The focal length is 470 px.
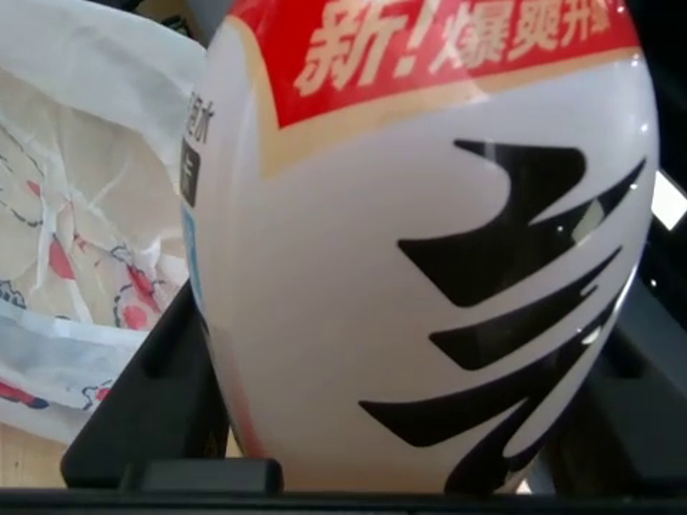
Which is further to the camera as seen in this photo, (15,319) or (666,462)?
(15,319)

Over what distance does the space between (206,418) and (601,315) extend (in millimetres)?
63

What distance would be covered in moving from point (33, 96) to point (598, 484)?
1.251ft

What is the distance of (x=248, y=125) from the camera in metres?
0.06

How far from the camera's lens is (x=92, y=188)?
353mm

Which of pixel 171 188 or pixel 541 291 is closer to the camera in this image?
pixel 541 291

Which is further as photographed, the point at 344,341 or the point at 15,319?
the point at 15,319

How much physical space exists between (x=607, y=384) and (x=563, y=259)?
3.0 cm

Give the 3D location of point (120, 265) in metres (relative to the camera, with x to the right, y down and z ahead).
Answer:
(-0.159, 0.006, 0.333)

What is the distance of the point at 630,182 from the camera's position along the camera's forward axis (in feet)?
0.20

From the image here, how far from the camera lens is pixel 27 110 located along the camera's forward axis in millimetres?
318

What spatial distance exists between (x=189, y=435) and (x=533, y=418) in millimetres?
52

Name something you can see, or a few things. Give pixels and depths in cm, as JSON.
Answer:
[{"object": "bottle", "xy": [359, 243], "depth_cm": 5.7}]

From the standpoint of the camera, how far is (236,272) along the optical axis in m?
0.06

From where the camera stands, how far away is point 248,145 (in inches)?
2.27

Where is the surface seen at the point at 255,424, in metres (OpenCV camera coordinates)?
(-0.014, 0.027, 0.074)

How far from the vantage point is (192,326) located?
0.297 feet

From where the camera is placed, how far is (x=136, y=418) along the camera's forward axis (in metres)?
0.07
